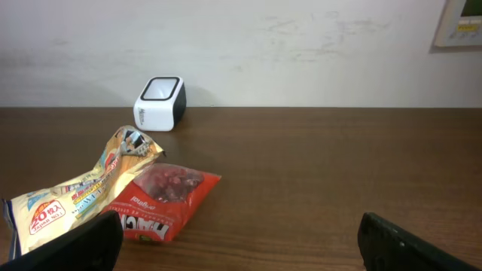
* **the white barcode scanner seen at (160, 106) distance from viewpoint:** 50.9 centimeters
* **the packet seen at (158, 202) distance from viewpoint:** 27.4 centimeters
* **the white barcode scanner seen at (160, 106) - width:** 11.3 centimeters
